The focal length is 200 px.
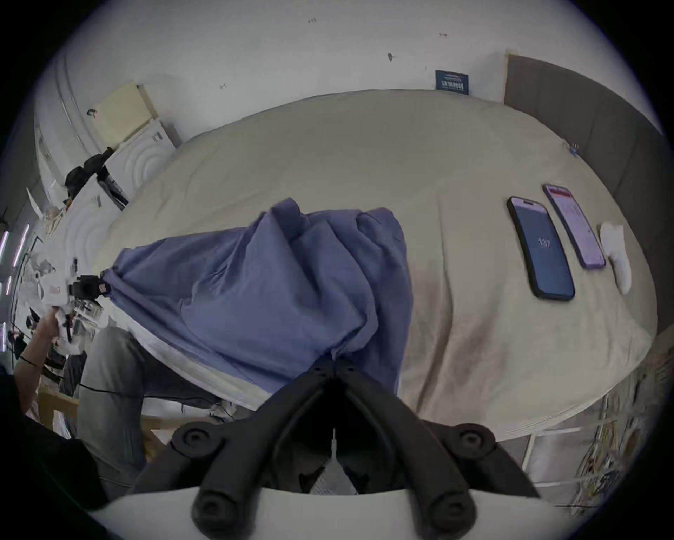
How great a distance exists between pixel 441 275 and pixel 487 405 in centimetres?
12.4

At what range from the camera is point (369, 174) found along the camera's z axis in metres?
0.264

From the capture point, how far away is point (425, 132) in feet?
1.045

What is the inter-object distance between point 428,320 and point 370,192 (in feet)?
0.563

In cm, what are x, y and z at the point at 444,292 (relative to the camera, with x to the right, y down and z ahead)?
(9.5, 2.0, 16.0)

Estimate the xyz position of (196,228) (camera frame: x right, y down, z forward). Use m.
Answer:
(-0.244, -0.073, 0.286)

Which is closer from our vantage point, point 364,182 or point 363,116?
point 364,182

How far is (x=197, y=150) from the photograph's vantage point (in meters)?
0.660

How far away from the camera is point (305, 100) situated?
0.775 metres

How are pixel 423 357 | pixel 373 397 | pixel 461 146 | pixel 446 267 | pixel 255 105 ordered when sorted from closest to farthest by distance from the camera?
pixel 373 397, pixel 423 357, pixel 446 267, pixel 461 146, pixel 255 105

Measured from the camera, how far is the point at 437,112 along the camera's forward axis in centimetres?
39.0

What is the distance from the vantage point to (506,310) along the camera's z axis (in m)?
0.137

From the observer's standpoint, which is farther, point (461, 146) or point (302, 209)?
point (461, 146)

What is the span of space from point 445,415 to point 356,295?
12.0 cm

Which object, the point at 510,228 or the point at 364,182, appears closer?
the point at 510,228

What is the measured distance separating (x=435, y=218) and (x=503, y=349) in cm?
15.2

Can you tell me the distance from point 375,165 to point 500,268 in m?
0.224

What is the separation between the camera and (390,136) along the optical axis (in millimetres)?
323

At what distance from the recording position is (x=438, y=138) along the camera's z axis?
0.979 ft

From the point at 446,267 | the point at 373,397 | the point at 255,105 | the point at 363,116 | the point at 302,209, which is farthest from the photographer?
the point at 255,105

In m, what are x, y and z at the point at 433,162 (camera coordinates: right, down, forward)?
(0.149, -0.168, 0.258)

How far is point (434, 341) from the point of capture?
14.2 centimetres

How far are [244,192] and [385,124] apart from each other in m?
0.336
